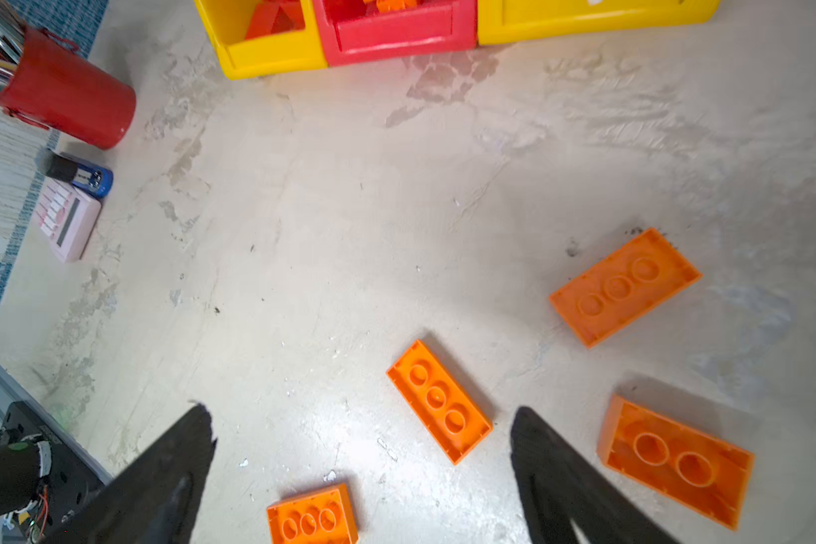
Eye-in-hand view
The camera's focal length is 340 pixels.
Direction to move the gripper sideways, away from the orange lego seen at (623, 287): left.
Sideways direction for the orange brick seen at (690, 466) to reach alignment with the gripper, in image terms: left.
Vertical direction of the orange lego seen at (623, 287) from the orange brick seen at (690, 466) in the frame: up
